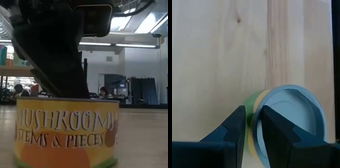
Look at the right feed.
How far past the fingertips, in the pointing direction, is the can at pixel (293, 109)? In mm, please. Number only.

14

Could you tell me how far to the left or right the can at pixel (293, 109) is from the fingers? In mm, please.

35 right

